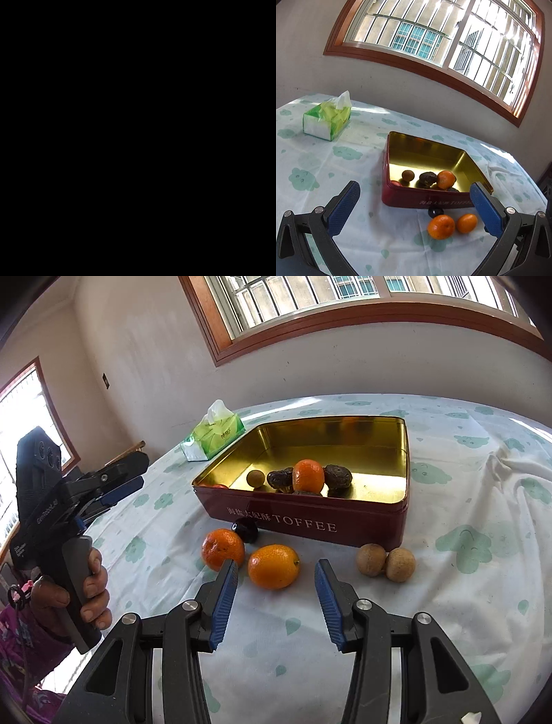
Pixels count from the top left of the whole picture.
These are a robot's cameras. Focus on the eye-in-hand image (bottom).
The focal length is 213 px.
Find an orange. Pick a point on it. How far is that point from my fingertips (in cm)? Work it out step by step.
Where the fingertips would meet: pixel (276, 568), depth: about 12.9 cm
Orange: pixel (273, 566), depth: about 15.2 cm
Forward = object depth - fingertip depth = 15.2 - 12.9 = 2.3 cm
Right of the fingertips: about -0.2 cm
Down from the fingertips: about 0.5 cm
Total distance = sqrt(forward^2 + right^2 + down^2) = sqrt(2.3^2 + (-0.2)^2 + 0.5^2) = 2.4 cm
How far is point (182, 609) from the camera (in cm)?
7.2
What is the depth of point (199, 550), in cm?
23.0
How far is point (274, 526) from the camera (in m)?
0.209
